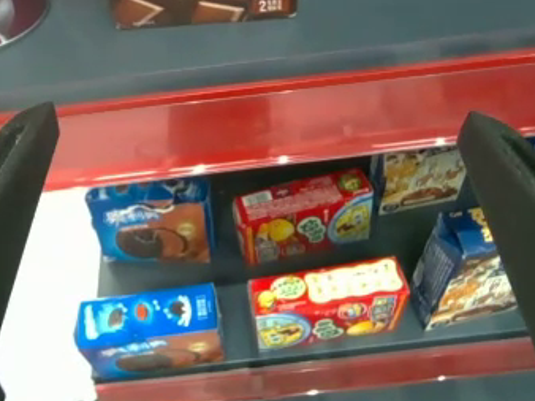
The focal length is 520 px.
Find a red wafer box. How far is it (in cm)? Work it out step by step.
Pixel: (323, 305)
Edge pixels: (254, 316), (409, 290)
Size in the image = √((409 − 254)² + (316 − 290)²) = 157 px
Actual size ≈ 14.2 cm
Depth = focal length × actual size ÷ size in the image = 520 × 14.2 ÷ 157 = 47.0 cm
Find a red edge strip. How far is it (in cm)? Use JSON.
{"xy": [489, 357], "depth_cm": 52.1}
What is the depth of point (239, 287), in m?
0.544
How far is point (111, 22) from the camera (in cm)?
25.2
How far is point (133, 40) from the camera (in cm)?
24.2
